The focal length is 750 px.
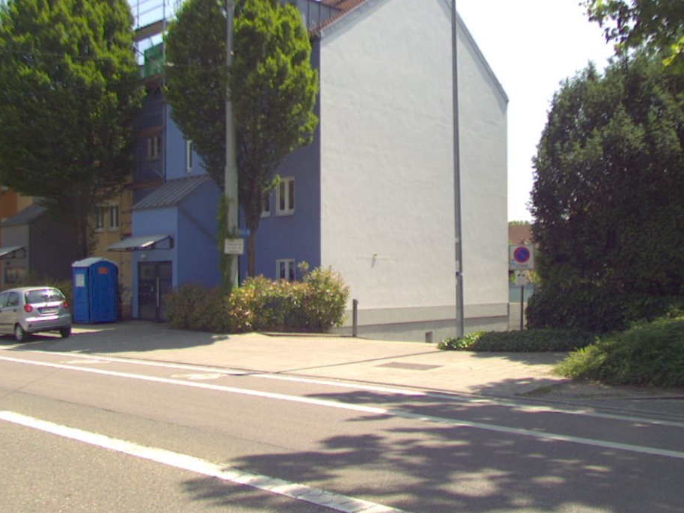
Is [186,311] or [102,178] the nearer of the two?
[186,311]

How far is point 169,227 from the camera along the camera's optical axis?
25781mm

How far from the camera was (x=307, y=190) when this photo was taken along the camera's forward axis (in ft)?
81.1

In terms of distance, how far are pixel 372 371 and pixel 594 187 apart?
6036 mm

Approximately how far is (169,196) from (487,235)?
43.3 ft

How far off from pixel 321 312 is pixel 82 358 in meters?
8.08

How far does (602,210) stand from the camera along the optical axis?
1601 cm

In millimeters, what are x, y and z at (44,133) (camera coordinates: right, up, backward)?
(-10468, 4195, -26819)

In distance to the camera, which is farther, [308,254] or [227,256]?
[308,254]

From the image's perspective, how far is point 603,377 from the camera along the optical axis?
37.5ft

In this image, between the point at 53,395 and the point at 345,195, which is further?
the point at 345,195

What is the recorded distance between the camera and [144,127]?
31598 mm

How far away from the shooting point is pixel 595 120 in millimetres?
15972

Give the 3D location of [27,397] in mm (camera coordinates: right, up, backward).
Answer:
(-3975, -1731, -9589)

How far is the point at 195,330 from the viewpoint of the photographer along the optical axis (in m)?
22.3

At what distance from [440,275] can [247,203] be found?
9.21 m

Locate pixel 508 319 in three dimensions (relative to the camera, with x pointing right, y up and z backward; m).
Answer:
(7.30, -2.66, -32.66)

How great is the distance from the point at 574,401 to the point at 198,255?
1817 cm

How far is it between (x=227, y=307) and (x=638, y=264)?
36.6 ft

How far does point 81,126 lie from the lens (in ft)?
95.4

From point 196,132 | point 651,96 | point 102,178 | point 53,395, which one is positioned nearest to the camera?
point 53,395

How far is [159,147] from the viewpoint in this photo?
107ft

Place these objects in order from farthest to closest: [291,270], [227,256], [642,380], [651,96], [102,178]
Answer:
[102,178], [291,270], [227,256], [651,96], [642,380]
